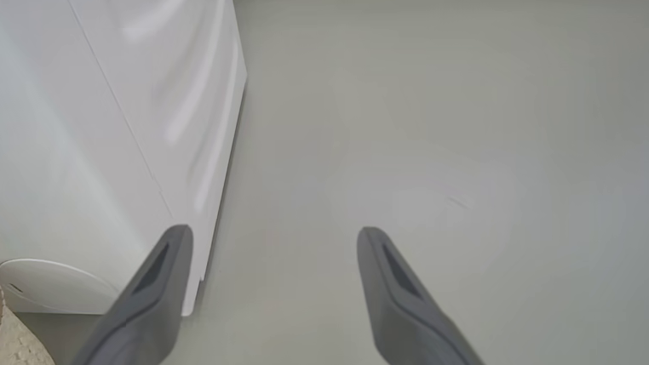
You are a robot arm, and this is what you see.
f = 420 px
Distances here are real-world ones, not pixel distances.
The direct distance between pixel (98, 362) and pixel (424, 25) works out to 836 mm.
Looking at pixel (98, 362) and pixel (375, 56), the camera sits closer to pixel (98, 362).
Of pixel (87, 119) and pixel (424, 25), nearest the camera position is pixel (87, 119).
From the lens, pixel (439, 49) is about 748 mm away.
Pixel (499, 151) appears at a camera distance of 578 mm.
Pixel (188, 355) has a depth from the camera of 395 mm.
